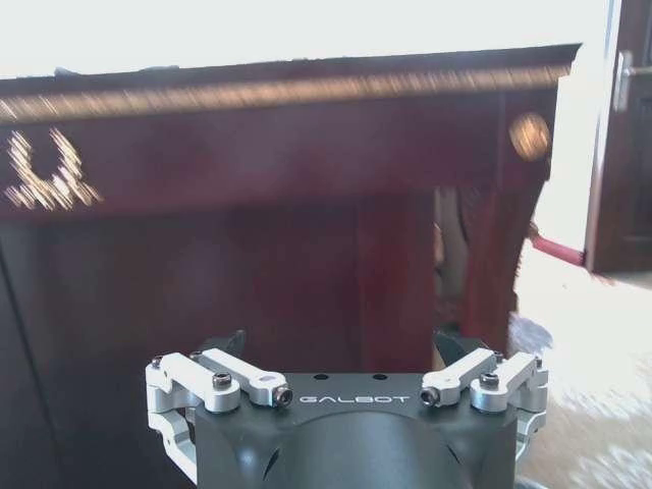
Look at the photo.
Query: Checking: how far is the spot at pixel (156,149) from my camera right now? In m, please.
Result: 0.424 m
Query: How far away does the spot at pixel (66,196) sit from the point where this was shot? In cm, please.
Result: 43.4 cm
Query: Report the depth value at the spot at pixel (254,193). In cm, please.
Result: 44.6 cm
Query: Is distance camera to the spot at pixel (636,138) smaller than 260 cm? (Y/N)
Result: Y
